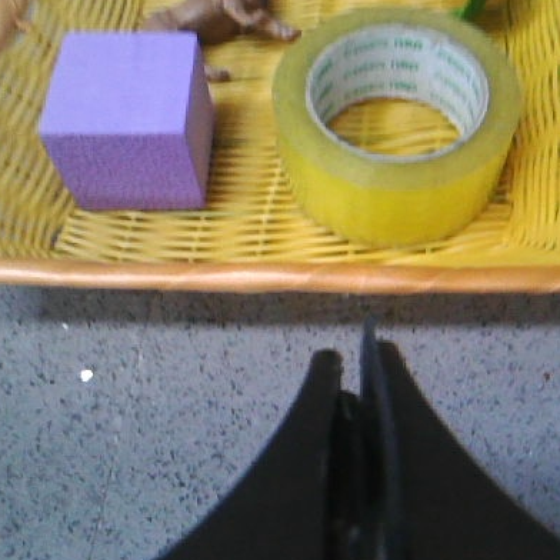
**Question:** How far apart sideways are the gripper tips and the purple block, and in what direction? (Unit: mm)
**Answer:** Left 93mm

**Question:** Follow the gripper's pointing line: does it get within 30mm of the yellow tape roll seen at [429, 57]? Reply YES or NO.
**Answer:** NO

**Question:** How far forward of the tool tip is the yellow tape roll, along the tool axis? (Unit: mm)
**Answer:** 249mm

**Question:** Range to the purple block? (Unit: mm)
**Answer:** 289mm

